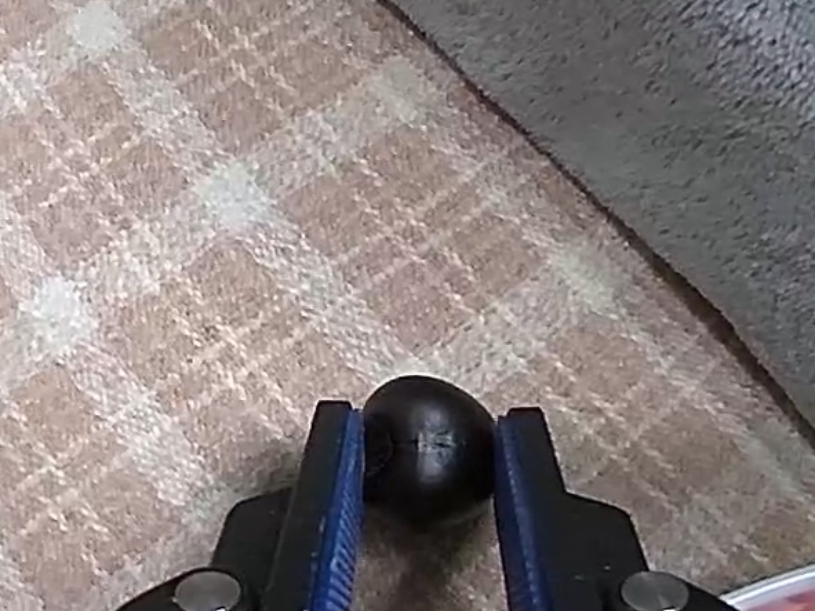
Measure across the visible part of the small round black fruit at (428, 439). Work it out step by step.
Real span: about 2.2 cm
Endpoints: (428, 377), (428, 523)
Span in the image = 523 - 377 = 146 px
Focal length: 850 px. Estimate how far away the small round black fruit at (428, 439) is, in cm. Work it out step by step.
Depth = focal length * real span / span in the image = 850 * 2.2 / 146 = 12.8 cm
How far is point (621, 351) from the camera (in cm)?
14.5
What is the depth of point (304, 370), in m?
0.141
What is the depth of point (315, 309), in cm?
14.5
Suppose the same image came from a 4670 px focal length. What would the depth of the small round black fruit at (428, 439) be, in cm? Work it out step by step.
Depth = focal length * real span / span in the image = 4670 * 2.2 / 146 = 70.4 cm
